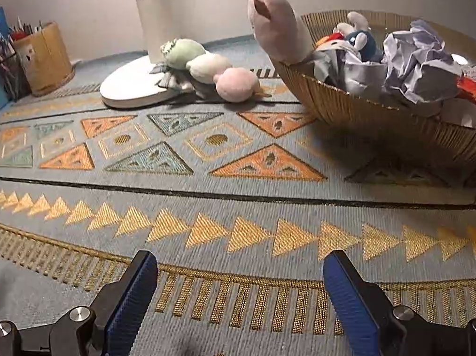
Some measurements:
quick depth q: does the woven brown basket at (416,138) need to go farther from the cam or closer to the cam to get to the pink plush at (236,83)?
Answer:
farther
Does the pink plush measure over 8 cm across? True or false?
Answer:
false
Along the horizontal axis of the image, is the woven brown basket at (416,138) left or right of the pink plush?
Answer:
right
The woven brown basket at (416,138) is the goal: which vertical direction on screen gets the pink plush there?
Answer:
down
